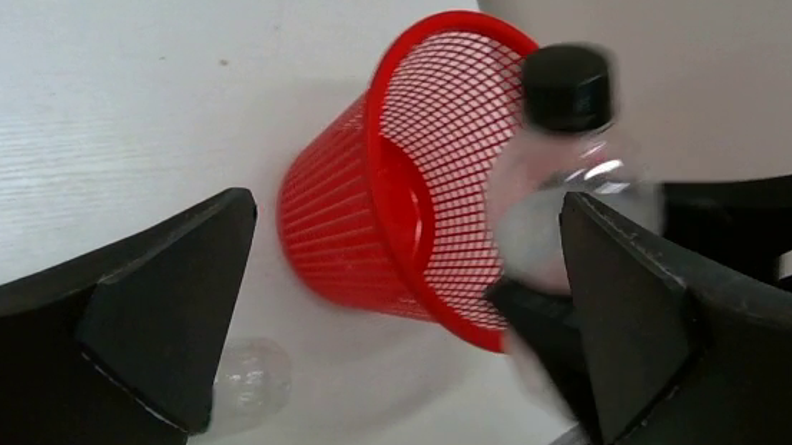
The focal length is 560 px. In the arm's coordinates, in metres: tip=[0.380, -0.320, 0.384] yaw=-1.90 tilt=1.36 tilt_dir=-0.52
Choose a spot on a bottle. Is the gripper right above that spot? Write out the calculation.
Bottle: pixel (567, 149)
Spot straight below the gripper: (88, 309)
Offset right in the picture ≈ 0.068 m
Offset up in the picture ≈ 0.032 m
Picture right, in the arm's axes = (cos(yaw), sin(yaw)) = (cos(-1.90), sin(-1.90)) = (-0.323, -0.946)
Picture up, in the arm's axes = (-sin(yaw), cos(yaw)) = (0.946, -0.323)
Move = offset right × picture right + offset up × picture up = 0.068 × (-0.323, -0.946) + 0.032 × (0.946, -0.323) = (0.008, -0.075) m
Goal = tip + move = (0.380, -0.320) + (0.008, -0.075) = (0.388, -0.395) m
Length of the move = √(0.008² + (-0.075)²) = 0.075 m
Lined up (within 0.02 m)? 0.075 ≥ 0.02, so no
